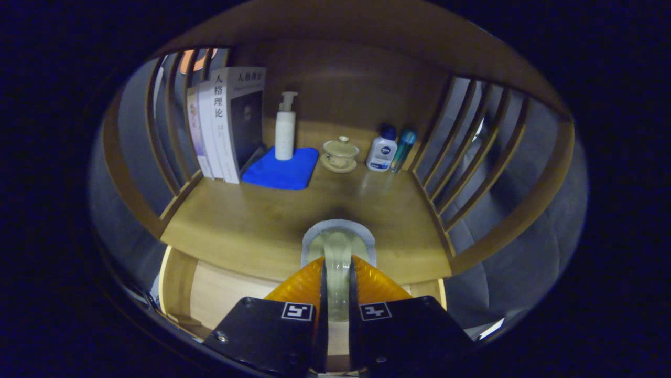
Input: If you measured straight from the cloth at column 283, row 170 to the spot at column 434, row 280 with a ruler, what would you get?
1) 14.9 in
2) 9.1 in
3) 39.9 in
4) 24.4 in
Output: 1
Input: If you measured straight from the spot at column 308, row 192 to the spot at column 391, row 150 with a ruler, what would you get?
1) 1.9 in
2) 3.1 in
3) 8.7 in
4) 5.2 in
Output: 3
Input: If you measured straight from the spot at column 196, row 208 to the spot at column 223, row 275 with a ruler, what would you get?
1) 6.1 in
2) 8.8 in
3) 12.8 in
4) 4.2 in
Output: 1
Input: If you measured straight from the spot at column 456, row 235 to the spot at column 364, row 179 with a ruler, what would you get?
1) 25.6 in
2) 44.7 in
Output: 1
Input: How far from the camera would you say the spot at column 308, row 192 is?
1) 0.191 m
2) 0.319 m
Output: 2
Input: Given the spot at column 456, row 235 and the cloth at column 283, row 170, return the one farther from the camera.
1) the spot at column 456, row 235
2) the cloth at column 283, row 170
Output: 1
